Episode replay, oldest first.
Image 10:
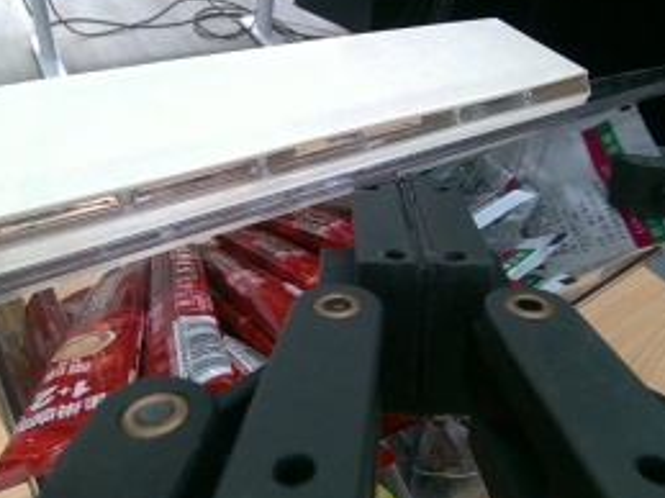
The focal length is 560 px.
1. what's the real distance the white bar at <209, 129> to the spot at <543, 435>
around 0.15 meters
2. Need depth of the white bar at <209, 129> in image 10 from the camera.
around 0.18 meters
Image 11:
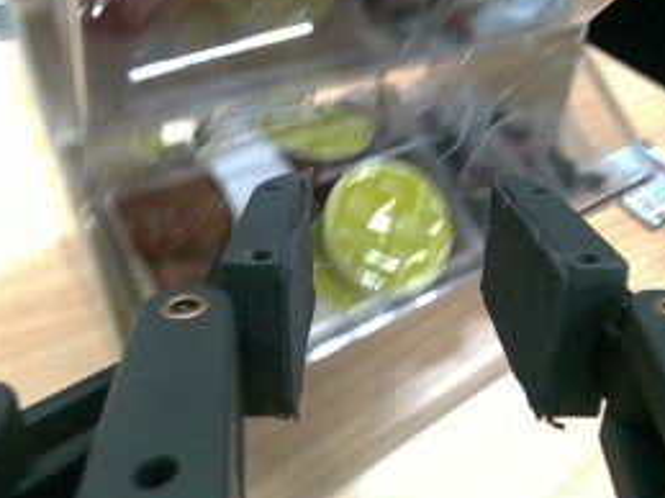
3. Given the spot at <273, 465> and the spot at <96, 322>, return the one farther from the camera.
the spot at <96, 322>
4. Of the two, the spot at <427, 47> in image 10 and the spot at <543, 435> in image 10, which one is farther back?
the spot at <427, 47> in image 10
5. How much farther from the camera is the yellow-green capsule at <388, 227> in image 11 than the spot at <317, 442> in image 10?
0.16 meters
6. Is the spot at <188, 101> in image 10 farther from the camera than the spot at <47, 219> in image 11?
no
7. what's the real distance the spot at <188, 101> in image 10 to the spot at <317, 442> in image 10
around 0.16 meters
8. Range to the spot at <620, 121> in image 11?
around 0.29 meters
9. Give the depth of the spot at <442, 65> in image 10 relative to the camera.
around 0.25 meters
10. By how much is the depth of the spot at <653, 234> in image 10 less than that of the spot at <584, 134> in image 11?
0.07 meters
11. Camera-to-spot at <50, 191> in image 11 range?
around 0.33 meters
